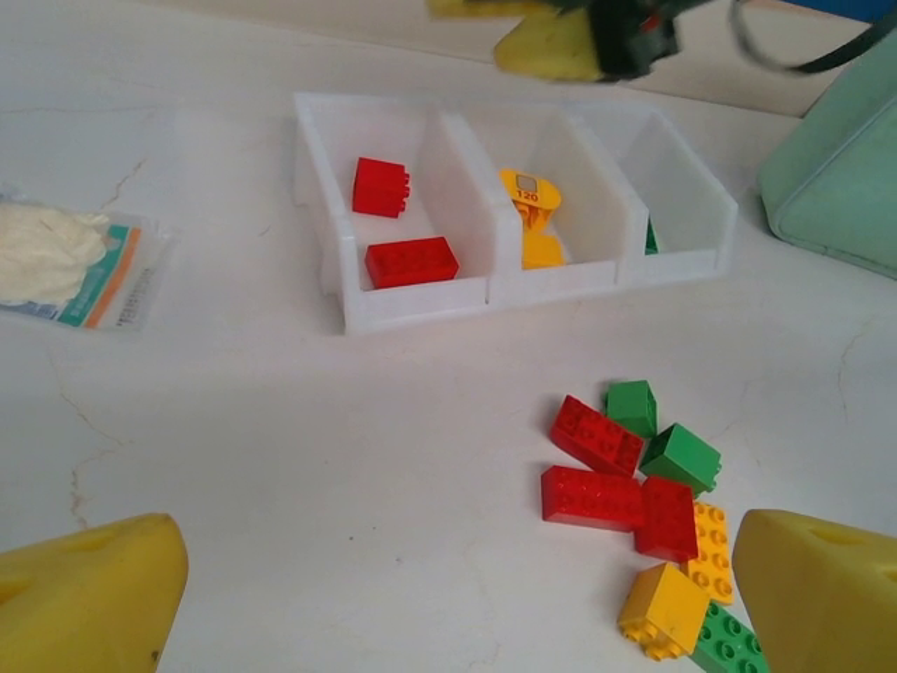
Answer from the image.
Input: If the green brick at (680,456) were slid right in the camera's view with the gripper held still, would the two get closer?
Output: No.
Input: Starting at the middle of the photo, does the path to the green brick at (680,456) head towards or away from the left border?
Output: Away from.
